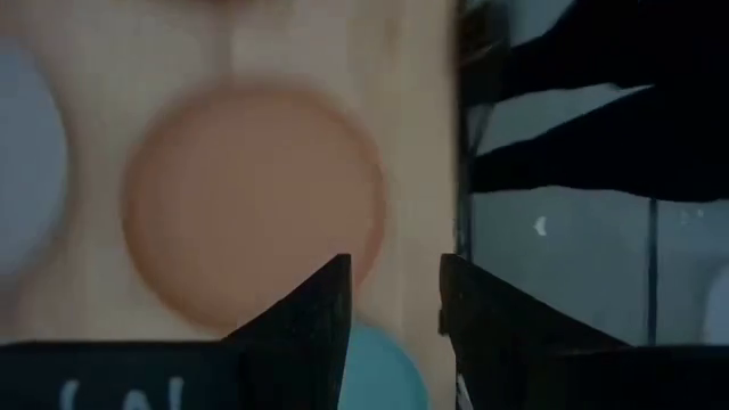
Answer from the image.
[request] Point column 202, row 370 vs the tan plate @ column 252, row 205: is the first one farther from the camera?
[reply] No.
